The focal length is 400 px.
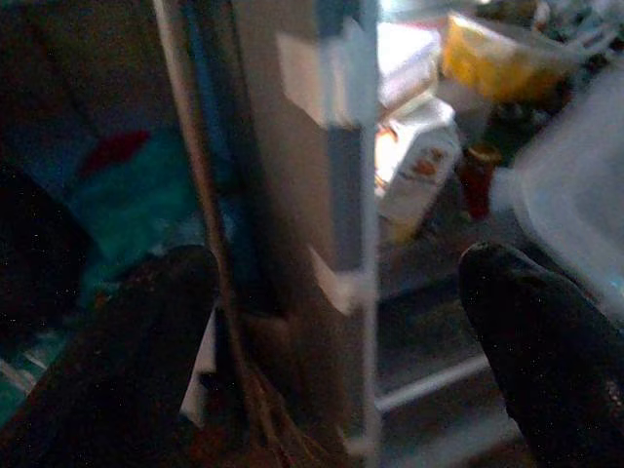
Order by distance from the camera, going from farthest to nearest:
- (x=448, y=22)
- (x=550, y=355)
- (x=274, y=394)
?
1. (x=274, y=394)
2. (x=448, y=22)
3. (x=550, y=355)

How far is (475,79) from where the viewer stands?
0.435m

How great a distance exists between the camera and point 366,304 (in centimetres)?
28.6

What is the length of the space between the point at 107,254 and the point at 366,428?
1.095ft

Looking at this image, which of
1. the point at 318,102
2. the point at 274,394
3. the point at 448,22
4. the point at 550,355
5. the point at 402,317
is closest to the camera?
the point at 550,355

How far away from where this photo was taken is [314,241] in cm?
27.2

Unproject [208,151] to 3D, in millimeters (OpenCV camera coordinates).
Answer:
(-98, -77, 359)

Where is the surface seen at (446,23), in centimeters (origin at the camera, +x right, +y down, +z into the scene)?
(14.5, -23.6, 43.5)

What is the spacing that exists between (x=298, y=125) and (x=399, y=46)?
21.2cm

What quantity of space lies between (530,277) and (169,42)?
0.302m

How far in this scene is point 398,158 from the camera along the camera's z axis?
1.322ft

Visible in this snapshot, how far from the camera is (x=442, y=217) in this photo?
46.6 centimetres

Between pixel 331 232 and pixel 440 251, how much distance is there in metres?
0.292

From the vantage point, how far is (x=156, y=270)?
79mm

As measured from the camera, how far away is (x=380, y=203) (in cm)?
42.5

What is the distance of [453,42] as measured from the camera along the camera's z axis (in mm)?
438

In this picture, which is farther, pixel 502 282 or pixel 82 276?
pixel 82 276

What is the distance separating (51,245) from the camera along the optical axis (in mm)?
392

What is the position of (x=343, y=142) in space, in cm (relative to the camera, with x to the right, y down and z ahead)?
(1.4, -4.7, 19.8)

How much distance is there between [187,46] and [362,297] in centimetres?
23.1

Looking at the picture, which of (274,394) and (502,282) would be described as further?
(274,394)

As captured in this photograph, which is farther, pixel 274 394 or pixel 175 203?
pixel 274 394

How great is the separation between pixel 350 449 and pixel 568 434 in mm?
421
